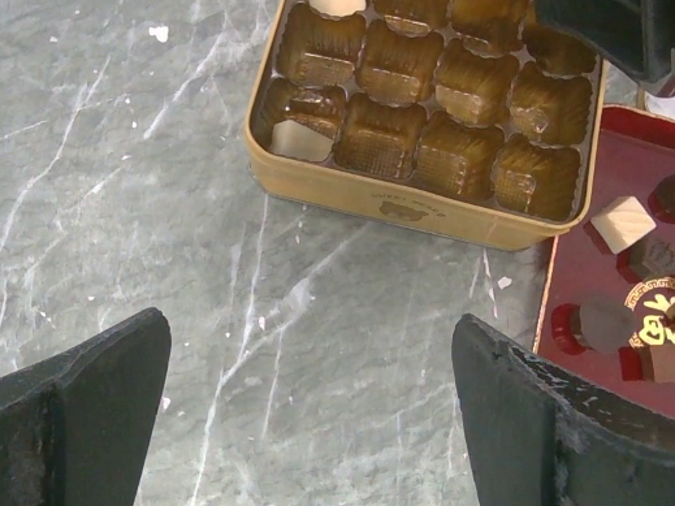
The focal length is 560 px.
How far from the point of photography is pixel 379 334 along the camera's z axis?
32.2 centimetres

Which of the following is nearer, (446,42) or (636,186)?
(446,42)

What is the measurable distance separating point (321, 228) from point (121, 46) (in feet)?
0.55

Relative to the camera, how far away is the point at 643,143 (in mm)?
362

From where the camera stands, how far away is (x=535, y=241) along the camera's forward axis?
31.1 cm

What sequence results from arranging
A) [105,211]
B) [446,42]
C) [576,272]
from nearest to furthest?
[446,42] < [105,211] < [576,272]

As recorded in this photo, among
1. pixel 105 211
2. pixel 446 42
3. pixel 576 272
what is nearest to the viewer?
pixel 446 42

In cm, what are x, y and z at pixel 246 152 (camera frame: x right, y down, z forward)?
(-5.4, -6.0, 33.6)

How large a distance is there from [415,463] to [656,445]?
0.26 metres

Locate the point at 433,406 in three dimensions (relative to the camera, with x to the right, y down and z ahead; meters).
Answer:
(0.054, 0.087, 0.318)

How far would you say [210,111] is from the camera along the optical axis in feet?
1.11

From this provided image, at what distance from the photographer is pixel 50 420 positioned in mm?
85

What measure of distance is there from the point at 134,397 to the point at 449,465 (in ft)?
0.77

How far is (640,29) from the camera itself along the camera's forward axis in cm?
19.4

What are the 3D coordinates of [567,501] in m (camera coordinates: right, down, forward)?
(0.032, 0.034, 0.077)

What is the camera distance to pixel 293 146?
11.92 inches

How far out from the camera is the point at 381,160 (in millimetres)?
327

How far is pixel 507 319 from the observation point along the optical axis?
1.089 ft

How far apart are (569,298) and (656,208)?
0.280 ft

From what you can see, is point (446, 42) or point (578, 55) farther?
point (578, 55)

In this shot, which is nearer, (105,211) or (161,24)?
(105,211)

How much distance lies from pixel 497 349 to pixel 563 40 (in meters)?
0.28

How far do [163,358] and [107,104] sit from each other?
24.1 cm
